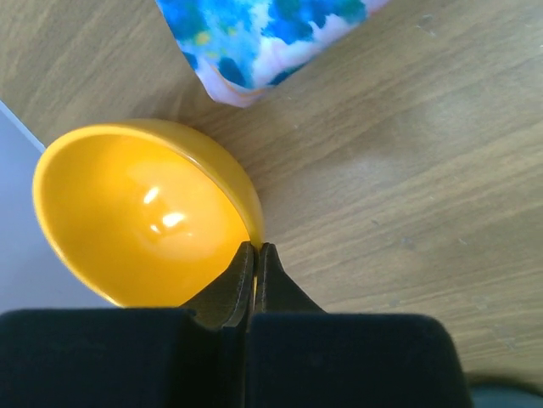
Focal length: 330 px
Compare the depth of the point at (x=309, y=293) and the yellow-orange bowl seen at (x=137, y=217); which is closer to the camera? The yellow-orange bowl seen at (x=137, y=217)
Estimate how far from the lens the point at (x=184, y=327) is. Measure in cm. 3.9 cm
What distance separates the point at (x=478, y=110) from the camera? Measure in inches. 5.6 in
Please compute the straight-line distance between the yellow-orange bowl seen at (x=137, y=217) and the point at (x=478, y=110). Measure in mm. 180 mm
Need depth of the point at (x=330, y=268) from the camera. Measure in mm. 211 mm
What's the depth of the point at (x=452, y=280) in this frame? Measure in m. 0.195 m
